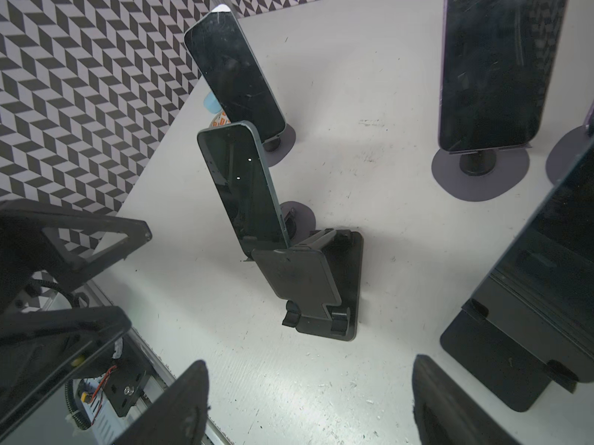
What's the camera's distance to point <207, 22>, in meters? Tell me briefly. The distance between the lens and point <207, 22> is 0.302 meters.
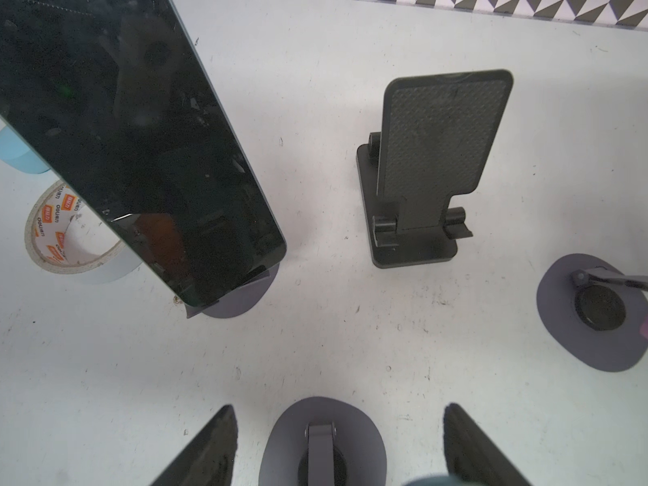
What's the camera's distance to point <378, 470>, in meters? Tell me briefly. The distance between the lens and point <378, 470> is 0.171 meters.
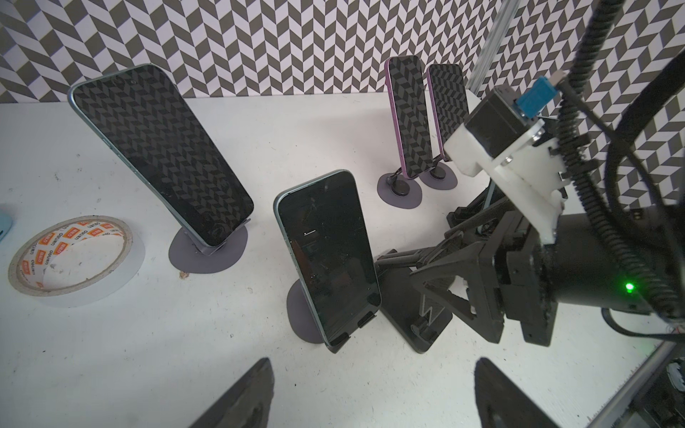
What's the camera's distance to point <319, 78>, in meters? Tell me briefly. The distance between the lens and point <319, 78> is 0.576 meters.
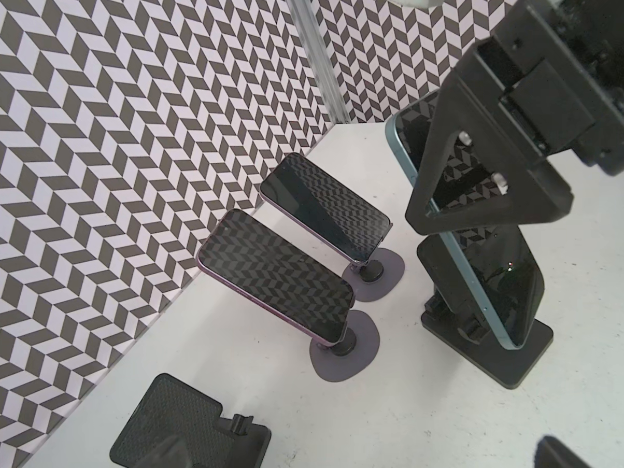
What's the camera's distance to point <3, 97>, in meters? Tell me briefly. The distance between the lens and point <3, 97> is 0.459 meters.
